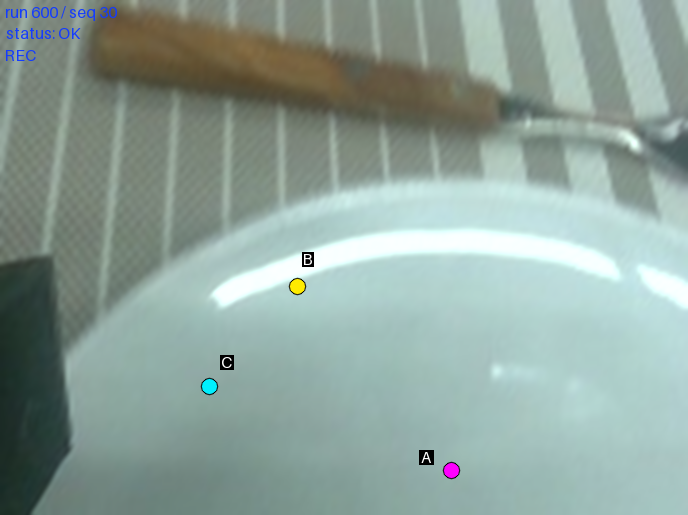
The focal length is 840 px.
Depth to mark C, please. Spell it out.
Sixteen centimetres.
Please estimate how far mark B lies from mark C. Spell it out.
Three centimetres.
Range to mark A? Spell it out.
Seventeen centimetres.
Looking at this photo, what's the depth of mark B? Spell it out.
Seventeen centimetres.
